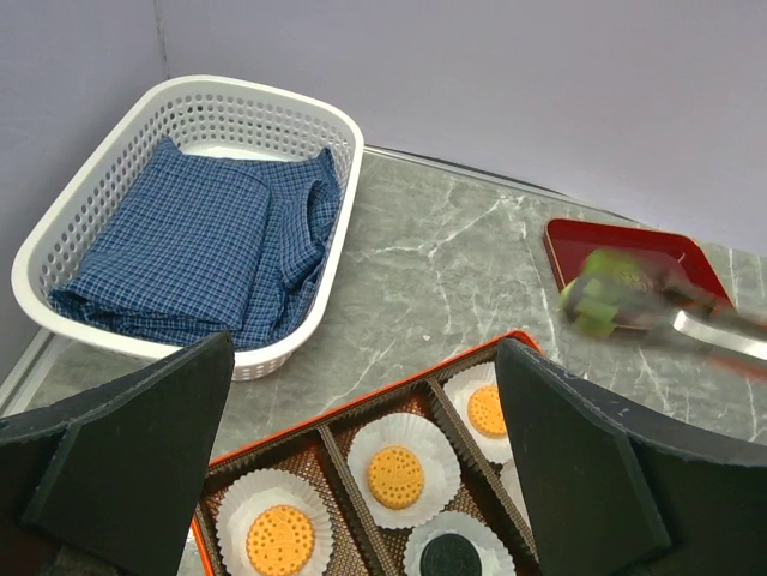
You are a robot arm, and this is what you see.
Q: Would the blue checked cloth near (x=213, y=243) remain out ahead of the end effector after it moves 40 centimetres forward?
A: no
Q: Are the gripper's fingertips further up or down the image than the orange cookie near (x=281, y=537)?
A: The gripper's fingertips are further up in the image.
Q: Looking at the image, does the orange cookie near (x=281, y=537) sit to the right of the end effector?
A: no
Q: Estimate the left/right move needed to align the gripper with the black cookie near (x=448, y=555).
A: That's 5.7 centimetres right.
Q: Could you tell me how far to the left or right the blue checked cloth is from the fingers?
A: It comes to 15.7 centimetres left.
